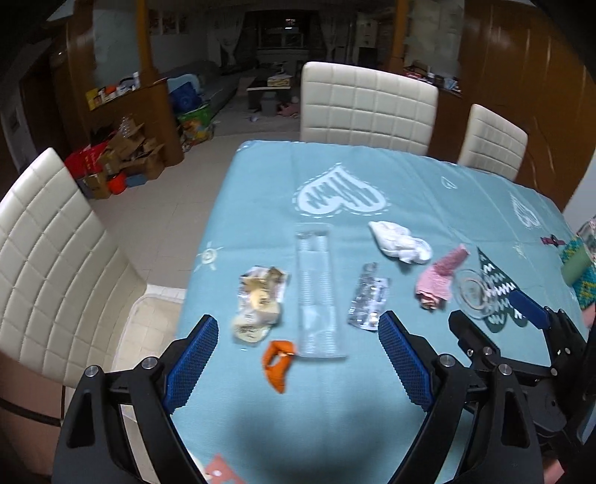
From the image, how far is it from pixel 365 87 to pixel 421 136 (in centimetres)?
22.4

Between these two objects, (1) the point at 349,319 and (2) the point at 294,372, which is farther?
(1) the point at 349,319

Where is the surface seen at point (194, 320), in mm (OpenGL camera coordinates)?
(-120, -78, -238)

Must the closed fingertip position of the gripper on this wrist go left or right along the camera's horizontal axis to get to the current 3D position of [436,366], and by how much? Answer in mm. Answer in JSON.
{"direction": "right", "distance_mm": 52}

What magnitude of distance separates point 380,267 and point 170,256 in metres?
1.302

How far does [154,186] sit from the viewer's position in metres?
1.680

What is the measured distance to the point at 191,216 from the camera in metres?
1.451

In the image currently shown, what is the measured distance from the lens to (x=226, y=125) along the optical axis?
2.475m

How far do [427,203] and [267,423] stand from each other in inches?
17.13

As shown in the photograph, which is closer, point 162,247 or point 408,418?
point 408,418

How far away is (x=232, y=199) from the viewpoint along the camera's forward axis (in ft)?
1.199

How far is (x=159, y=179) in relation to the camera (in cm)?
174.9

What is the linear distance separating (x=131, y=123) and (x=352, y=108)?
2.000 metres

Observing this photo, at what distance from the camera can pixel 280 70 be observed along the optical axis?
3.156m

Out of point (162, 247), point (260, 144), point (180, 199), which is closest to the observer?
point (260, 144)

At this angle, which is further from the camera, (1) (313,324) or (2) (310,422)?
(1) (313,324)

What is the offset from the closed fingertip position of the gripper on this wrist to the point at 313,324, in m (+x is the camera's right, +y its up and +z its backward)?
(0.017, -0.043, -0.111)

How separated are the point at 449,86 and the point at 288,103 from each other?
2166 millimetres

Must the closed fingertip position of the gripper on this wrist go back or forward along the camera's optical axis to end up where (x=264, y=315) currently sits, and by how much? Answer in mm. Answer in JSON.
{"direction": "forward", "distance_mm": 91}

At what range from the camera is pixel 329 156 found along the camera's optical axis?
0.466m

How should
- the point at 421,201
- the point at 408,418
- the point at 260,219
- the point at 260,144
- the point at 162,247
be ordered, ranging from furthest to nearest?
the point at 162,247, the point at 260,144, the point at 421,201, the point at 260,219, the point at 408,418

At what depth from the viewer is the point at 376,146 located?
23.37 inches

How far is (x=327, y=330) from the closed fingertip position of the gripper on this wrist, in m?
0.121

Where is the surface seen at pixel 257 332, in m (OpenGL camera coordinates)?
(-0.042, -0.082, -0.225)

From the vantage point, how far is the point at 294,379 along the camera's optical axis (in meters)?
0.204

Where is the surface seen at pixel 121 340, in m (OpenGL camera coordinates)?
(-0.357, -0.178, -0.335)

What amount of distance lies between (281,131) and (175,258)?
6.099 feet
